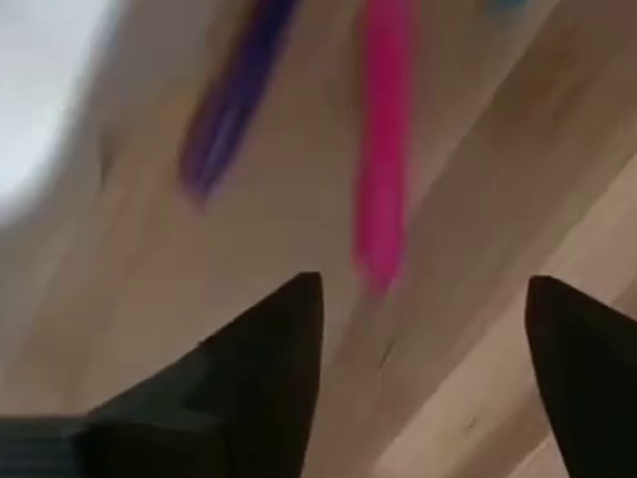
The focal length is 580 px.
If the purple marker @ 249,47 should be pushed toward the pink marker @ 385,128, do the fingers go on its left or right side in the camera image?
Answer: Left
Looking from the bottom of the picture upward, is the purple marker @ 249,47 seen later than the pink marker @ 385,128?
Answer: Yes
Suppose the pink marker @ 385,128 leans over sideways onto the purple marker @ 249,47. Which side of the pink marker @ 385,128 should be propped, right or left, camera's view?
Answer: Left
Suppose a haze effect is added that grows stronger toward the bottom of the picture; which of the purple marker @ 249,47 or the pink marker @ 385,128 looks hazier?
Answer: The pink marker
